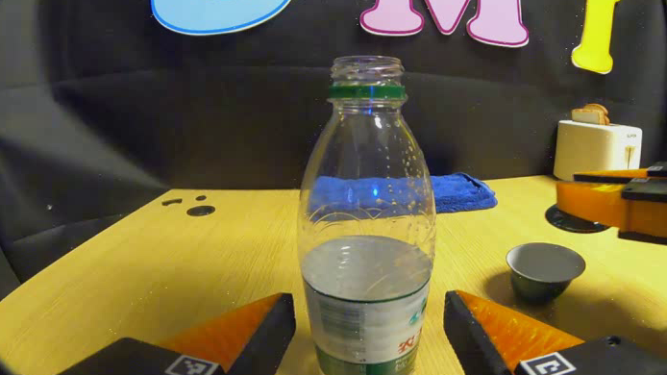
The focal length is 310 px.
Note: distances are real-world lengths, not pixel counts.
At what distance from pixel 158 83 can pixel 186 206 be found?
268mm

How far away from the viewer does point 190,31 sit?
42.6 centimetres

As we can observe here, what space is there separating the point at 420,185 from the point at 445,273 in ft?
0.829

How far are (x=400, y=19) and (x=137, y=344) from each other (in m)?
0.560

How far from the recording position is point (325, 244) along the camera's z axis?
0.411ft

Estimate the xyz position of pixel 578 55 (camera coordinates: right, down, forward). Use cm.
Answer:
(54.8, -32.3, 46.6)

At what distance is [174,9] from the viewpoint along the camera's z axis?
0.402m

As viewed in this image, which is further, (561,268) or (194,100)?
(194,100)

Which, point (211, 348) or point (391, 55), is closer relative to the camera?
point (211, 348)

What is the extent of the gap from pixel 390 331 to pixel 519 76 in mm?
608

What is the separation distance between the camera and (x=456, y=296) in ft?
0.463

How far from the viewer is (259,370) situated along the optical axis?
10.2 centimetres

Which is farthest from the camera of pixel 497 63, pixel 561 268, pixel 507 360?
pixel 497 63

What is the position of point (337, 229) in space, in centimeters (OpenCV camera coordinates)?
(0.2, 1.9, 12.1)

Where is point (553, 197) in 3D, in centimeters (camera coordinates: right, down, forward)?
(43.6, 3.6, 50.4)

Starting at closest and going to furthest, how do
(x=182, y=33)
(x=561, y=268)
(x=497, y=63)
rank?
(x=561, y=268), (x=182, y=33), (x=497, y=63)

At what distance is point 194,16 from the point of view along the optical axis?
41.3cm

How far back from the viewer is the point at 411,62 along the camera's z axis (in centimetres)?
48.5

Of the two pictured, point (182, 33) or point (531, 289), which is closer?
point (531, 289)

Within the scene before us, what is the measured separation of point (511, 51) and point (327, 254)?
23.47 inches

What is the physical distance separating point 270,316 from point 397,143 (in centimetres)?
10.6

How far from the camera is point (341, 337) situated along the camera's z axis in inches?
5.14

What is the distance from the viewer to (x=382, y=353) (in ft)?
0.424
